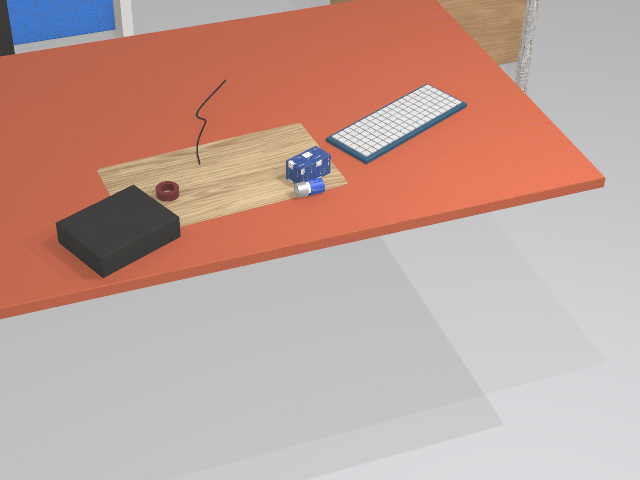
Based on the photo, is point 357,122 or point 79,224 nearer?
point 79,224

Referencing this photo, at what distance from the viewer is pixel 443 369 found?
11.554 ft

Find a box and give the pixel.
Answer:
[118, 230]

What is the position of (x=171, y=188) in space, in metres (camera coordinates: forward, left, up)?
(2.611, 0.327, 0.113)

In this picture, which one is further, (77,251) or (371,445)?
(371,445)

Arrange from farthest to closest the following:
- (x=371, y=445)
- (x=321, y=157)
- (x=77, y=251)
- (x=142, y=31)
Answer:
1. (x=142, y=31)
2. (x=371, y=445)
3. (x=321, y=157)
4. (x=77, y=251)

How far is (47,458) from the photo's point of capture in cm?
322.5

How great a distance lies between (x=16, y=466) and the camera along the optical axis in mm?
3201

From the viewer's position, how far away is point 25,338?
141.43 inches

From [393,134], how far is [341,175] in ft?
0.64

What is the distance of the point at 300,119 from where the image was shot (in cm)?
285.3

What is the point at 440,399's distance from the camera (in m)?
3.42

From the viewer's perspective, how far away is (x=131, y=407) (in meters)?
3.38

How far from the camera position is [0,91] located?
292.7 centimetres

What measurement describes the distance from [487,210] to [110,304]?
1.53 m

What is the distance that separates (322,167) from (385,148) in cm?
17.7

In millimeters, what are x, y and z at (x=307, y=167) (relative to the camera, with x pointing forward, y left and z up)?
(2611, 27, 159)

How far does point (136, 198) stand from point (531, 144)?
938mm
